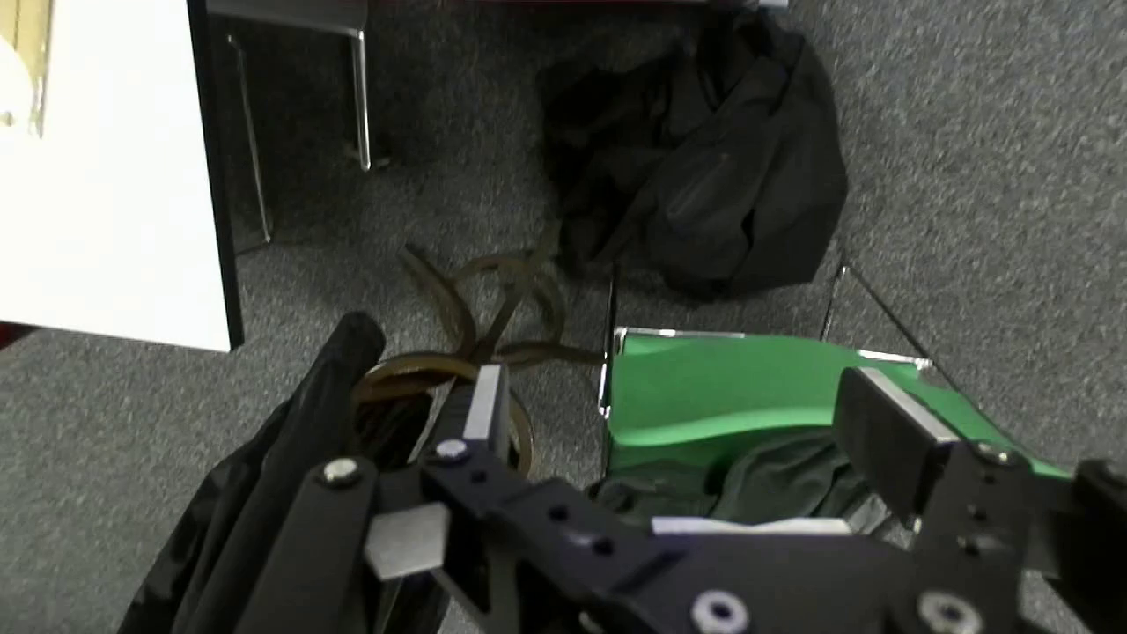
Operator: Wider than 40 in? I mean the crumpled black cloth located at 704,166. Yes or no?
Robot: No.
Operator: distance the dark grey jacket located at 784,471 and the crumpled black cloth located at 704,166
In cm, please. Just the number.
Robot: 53.7
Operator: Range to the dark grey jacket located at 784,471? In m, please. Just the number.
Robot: 1.004
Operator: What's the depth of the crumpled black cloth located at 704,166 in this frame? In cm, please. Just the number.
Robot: 105.6
